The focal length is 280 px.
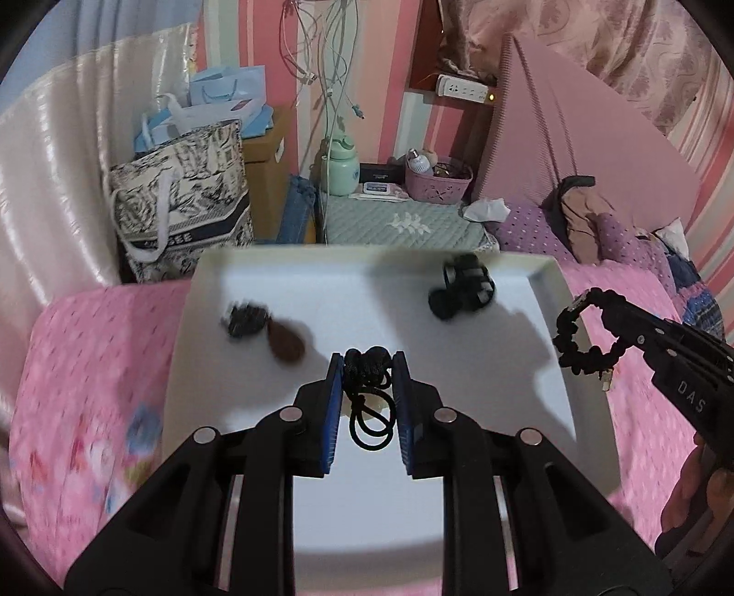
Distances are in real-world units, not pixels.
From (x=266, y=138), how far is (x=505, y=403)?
0.565 m

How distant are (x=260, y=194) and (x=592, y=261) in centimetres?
91.9

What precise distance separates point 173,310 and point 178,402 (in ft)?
0.293

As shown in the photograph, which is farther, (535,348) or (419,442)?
(535,348)

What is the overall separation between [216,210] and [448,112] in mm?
693

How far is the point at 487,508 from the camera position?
0.041 m

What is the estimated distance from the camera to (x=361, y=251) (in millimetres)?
219

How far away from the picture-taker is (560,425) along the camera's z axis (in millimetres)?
181

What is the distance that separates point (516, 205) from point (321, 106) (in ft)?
2.113

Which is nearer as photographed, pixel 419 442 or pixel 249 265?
pixel 419 442

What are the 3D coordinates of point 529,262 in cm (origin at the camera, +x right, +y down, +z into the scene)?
(15.9, -3.0, 24.4)

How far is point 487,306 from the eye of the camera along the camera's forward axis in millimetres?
236

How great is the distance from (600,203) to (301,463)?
3.713ft

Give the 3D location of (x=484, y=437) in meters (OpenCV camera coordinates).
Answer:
(0.031, 0.038, 0.063)

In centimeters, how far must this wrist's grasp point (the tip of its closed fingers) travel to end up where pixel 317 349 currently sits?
8.0

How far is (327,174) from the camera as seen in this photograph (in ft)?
2.416

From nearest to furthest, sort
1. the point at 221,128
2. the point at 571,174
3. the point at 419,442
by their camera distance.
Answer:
the point at 419,442, the point at 221,128, the point at 571,174

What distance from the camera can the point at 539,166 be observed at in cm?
68.8

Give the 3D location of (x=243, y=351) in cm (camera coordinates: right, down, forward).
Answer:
(-9.1, 4.3, 19.2)

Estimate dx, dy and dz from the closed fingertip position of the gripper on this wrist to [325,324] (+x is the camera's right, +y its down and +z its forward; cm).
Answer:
(-3.1, -1.0, 8.2)

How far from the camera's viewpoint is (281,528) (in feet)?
0.125

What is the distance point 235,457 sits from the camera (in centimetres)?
6.0

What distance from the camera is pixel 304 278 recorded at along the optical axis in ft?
0.754

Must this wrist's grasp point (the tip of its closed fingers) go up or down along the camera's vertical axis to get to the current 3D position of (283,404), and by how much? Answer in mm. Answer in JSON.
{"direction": "down", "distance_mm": 41}

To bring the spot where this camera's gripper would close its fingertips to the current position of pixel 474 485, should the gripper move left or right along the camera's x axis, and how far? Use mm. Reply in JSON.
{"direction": "right", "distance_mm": 23}

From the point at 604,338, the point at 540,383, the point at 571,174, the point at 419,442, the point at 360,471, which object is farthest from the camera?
the point at 571,174

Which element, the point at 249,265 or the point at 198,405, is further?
the point at 249,265
